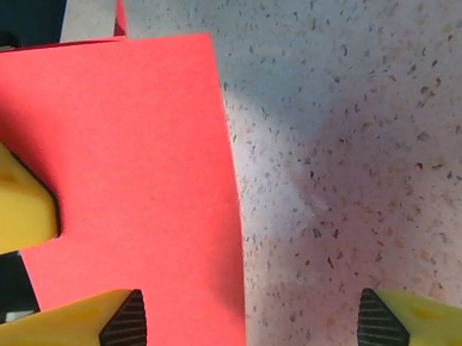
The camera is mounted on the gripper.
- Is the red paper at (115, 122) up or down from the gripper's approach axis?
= up
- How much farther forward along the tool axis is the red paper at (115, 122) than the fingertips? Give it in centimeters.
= 3.6
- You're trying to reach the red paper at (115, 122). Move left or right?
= left
